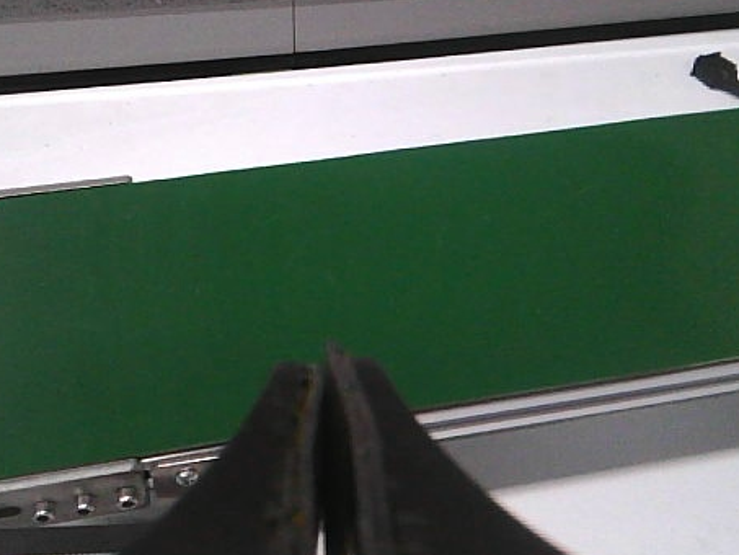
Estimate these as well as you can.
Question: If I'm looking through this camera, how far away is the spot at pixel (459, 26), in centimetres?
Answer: ~58.2 centimetres

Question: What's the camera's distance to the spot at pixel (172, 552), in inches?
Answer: ~2.7 inches

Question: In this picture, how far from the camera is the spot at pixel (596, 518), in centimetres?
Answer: ~35.7 centimetres

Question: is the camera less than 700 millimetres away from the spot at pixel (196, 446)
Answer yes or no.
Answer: yes

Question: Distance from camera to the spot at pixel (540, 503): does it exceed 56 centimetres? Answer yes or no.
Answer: no

